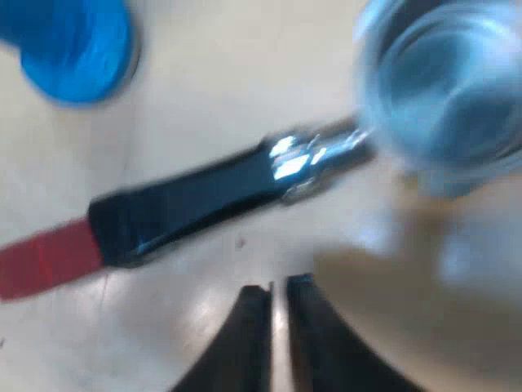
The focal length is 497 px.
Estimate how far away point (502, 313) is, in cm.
17.1
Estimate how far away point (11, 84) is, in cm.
22.0
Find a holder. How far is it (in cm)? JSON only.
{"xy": [188, 204], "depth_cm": 17.4}
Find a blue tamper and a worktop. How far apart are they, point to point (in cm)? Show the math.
Blue tamper: at (73, 49), depth ≈ 18.5 cm
Worktop: at (245, 106), depth ≈ 19.3 cm
Difference across the image ≈ 6.5 cm
Depth difference = 19.3 − 18.5 = 0.8 cm
Total distance = √(difference across the image² + depth difference²) = √(6.5² + 0.8²) = 6.5 cm
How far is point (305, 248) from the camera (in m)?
0.187
